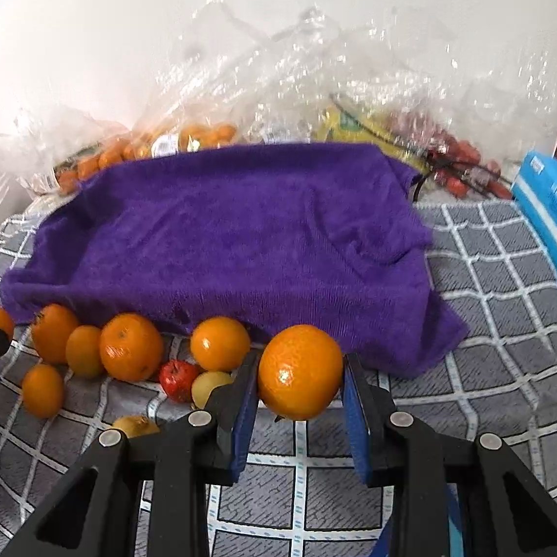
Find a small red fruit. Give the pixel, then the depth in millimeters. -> (179, 380), 149 millimetres
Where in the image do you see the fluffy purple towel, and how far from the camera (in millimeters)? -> (236, 242), 239 millimetres
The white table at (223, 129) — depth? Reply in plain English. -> I can't see the white table here.
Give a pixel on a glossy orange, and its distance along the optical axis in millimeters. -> (301, 372), 97 millimetres
